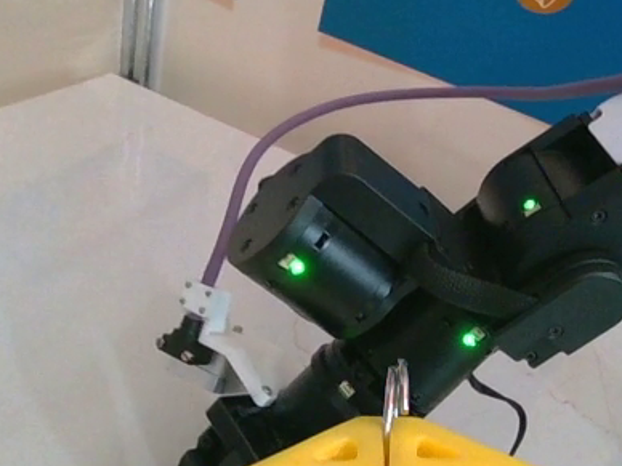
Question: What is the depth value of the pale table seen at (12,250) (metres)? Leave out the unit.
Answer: 0.52

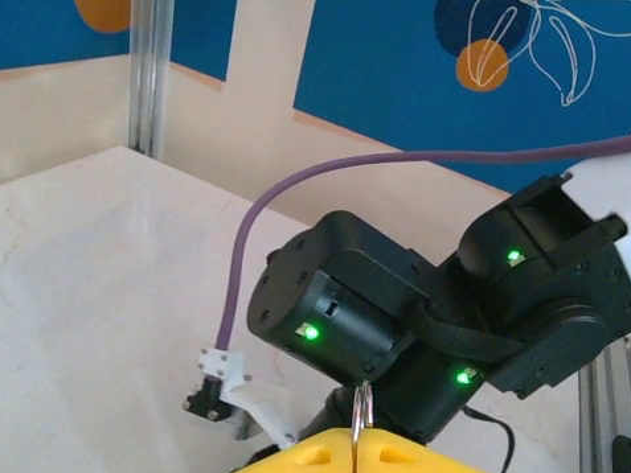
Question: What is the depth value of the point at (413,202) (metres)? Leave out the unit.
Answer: 0.72

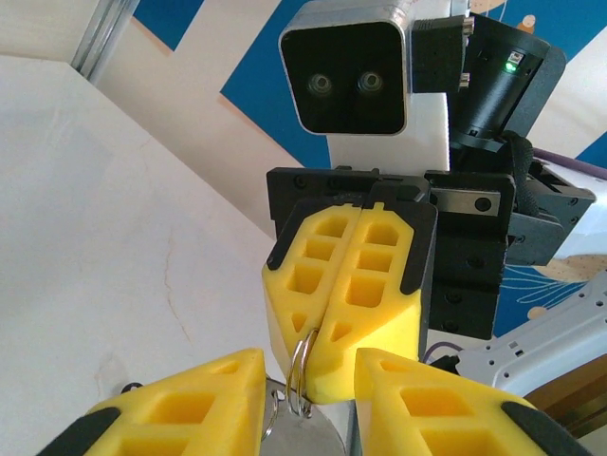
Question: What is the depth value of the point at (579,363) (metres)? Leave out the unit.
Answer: 0.38

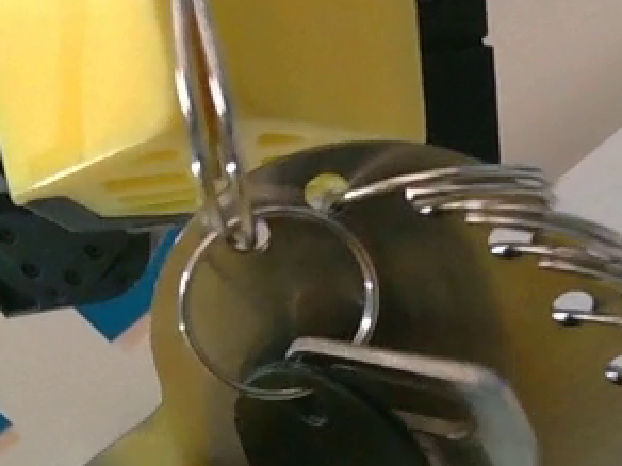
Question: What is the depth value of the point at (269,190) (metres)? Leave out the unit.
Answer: 0.07

